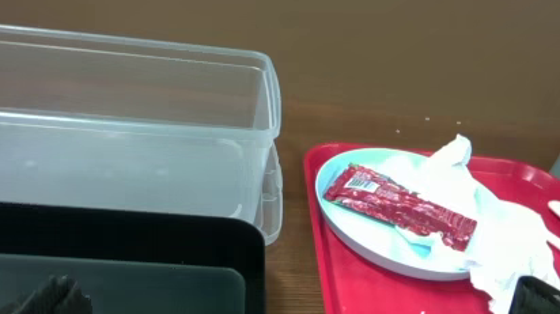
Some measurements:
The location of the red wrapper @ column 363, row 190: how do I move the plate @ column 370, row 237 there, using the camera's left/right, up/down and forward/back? left by 0.1 inches, up by 1.5 inches, forward by 1.1 inches
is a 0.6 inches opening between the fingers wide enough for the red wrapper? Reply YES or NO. NO
